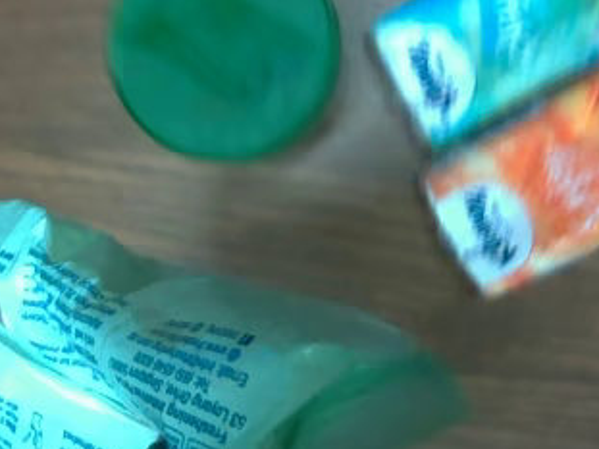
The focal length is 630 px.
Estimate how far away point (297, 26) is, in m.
0.167
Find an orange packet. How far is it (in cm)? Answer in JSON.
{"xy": [569, 178], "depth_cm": 21.2}
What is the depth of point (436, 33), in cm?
21.3
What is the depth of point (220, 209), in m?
0.267
